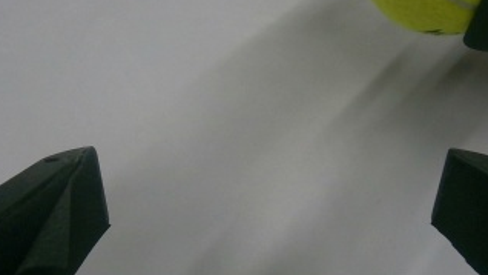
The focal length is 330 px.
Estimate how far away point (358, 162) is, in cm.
16.0
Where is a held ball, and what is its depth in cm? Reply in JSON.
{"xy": [425, 13], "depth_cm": 10.8}
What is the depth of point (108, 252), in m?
0.13
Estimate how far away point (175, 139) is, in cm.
15.5
